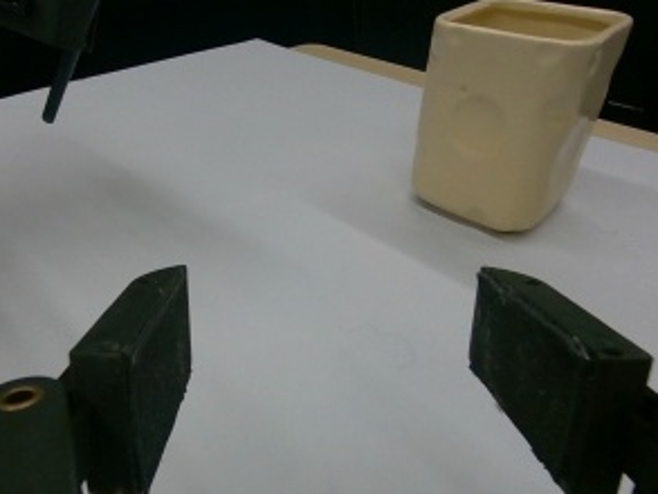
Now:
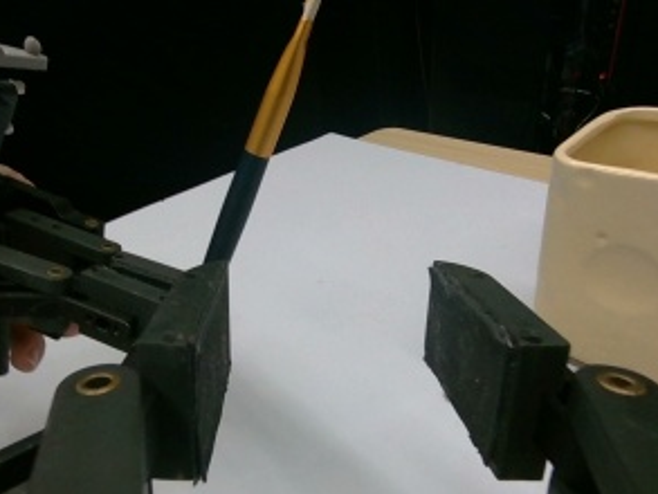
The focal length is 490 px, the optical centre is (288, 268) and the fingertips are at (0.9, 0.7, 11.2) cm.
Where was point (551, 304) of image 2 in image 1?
[425, 155]
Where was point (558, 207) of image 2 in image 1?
[435, 65]
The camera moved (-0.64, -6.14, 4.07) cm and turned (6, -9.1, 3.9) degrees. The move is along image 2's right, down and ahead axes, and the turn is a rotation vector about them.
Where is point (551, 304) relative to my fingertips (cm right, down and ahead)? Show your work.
Same point in image 1: (425, 155)
Lens distortion: small
Without the rotation = (425, 155) rotated by (-6, 9.1, -3.9) degrees = (503, 191)
Parallax in y = 191 - 304 = -113 px
Pixels from centre = 191 - 268 = -77 px
Depth = (focal length * move down - pixels from centre * move ahead) / parallax = (490 * (-6.14) - (-77) * 4.07) / (-113) = (-3008.6 - (-313.39)) / (-113) = -2695.21 / (-113) = 23.9 cm
Right of the camera = (x - centre x) * depth / focal length = (551 - 288) * 23.9 / 490 = 12.8 cm
Down from the camera = (y - centre y) * depth / focal length = (304 - 268) * 23.9 / 490 = 1.8 cm
Offset = (right, down, depth) - fingertips = (12.8, 1.8, 23.9) - (0.9, 0.7, 11.2) = (11.9, 1.1, 12.7) cm
Between the fingers? no
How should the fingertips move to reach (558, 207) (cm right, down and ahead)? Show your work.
Same point in image 1: (435, 65)
Lens distortion: small
Without the rotation = (435, 65) rotated by (-6, 9.1, -3.9) degrees = (504, 101)
Parallax in y = 101 - 207 = -106 px
Pixels from centre = 101 - 268 = -167 px
Depth = (focal length * move down - pixels from centre * move ahead) / parallax = (490 * (-6.14) - (-167) * 4.07) / (-106) = (-3008.6 - (-679.69)) / (-106) = -2328.91 / (-106) = 22.0 cm
Right of the camera = (x - centre x) * depth / focal length = (558 - 288) * 22.0 / 490 = 12.1 cm
Down from the camera = (y - centre y) * depth / focal length = (207 - 268) * 22.0 / 490 = -2.7 cm
Offset = (right, down, depth) - fingertips = (12.1, -2.7, 22.0) - (0.9, 0.7, 11.2) = (11.2, -3.4, 10.8) cm
Between the fingers? no
